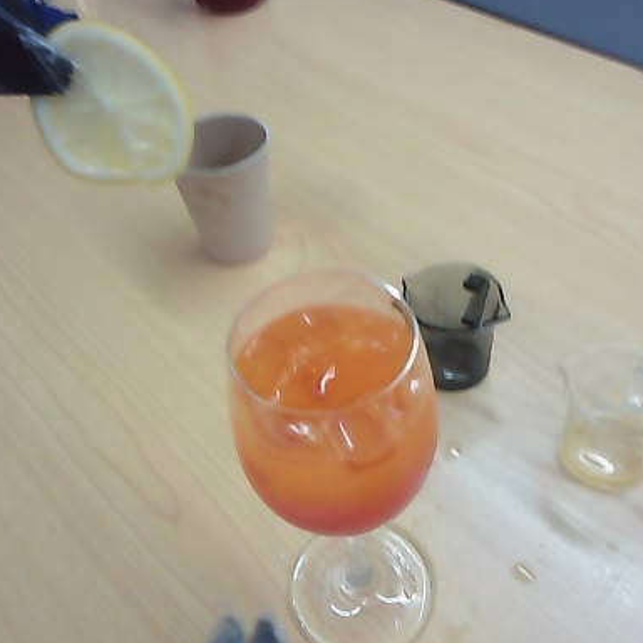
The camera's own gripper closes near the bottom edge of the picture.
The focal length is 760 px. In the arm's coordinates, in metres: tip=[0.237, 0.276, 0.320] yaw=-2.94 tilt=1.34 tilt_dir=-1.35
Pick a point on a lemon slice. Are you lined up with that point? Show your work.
Lemon slice: at (119, 126)
Where the gripper would land if lowered vertically: below the image
Gap right in the image ≈ -0.057 m
Gap up in the image ≈ 0.164 m
Image right, in the arm's axes = (cos(yaw), sin(yaw)) = (cos(-2.94), sin(-2.94)) = (-0.980, -0.200)
Image up, in the arm's axes = (-sin(yaw), cos(yaw)) = (0.200, -0.980)
Move = gap right * image right + gap up * image up = -0.057 * (-0.980, -0.200) + 0.164 * (0.200, -0.980) = (0.089, -0.149) m
New position = tip + move = (0.237, 0.276) + (0.089, -0.149) = (0.326, 0.127) m
Length of the move = sqrt(0.089^2 + (-0.149)^2) = 0.174 m
Lined up (within 0.02 m)? 0.174 >= 0.02, so no
